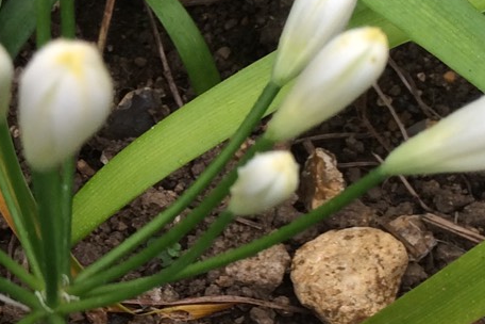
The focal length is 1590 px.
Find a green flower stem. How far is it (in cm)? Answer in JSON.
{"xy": [229, 256], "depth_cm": 26.3}
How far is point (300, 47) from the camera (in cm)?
26.7
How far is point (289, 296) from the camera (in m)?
0.470
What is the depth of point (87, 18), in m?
0.513
